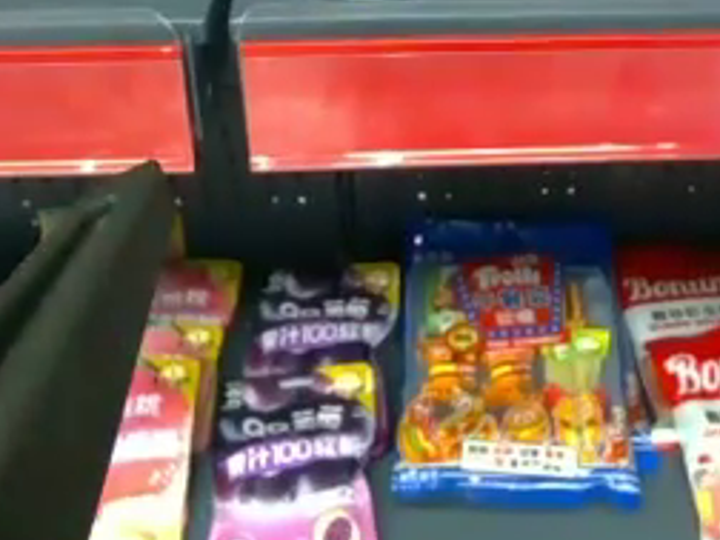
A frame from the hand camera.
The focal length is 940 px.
What is the distance between the camera and the spot at pixel 470,118?
A. 0.588m B. 0.291m
Answer: B
What distance separates the spot at pixel 558,192 from the camera?
A. 0.727m B. 0.358m
Answer: A
Give me the range from the camera to the spot at pixel 190,255.
A. 0.773m B. 0.207m C. 0.107m D. 0.400m
Answer: A
Which one's further back, the spot at pixel 530,24 or the spot at pixel 347,304?
A. the spot at pixel 347,304 B. the spot at pixel 530,24
Answer: A
